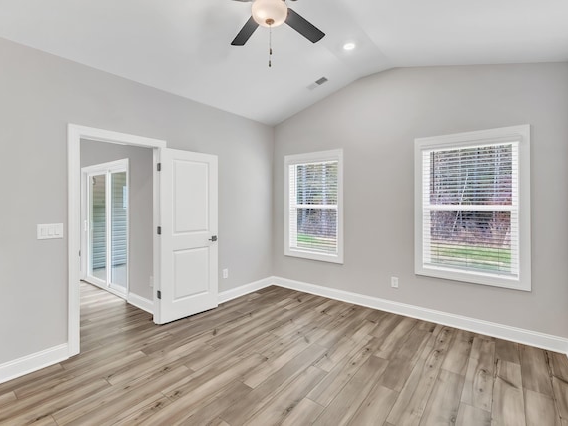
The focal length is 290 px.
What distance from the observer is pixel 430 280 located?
11.6 feet

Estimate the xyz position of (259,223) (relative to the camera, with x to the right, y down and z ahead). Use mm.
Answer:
(-415, 184, 4806)

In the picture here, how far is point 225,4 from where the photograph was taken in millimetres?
2443

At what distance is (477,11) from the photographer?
90.4 inches

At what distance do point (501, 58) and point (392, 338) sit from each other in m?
3.10

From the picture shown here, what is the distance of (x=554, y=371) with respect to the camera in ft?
8.19

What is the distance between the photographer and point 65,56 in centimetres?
265

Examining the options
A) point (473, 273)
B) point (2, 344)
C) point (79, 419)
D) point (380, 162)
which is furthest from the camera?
point (380, 162)

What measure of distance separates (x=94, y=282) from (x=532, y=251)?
6.23m

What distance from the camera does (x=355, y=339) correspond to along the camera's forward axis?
309cm

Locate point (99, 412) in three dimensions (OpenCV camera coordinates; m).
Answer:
(-1.28, 1.38, 2.00)

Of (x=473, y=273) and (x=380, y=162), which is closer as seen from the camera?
(x=473, y=273)

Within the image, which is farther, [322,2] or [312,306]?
[312,306]

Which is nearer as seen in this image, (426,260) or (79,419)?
(79,419)

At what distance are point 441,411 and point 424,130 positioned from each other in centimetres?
290

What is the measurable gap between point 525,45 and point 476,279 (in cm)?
234

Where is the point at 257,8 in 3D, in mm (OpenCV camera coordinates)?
(-177, -1343, 1898)

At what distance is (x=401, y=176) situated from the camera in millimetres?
3711

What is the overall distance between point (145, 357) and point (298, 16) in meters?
3.17

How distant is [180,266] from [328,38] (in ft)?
10.2

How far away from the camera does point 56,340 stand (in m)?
2.65

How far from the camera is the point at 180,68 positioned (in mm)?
3126

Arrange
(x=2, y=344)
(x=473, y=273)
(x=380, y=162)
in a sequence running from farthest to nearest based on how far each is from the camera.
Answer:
(x=380, y=162) → (x=473, y=273) → (x=2, y=344)
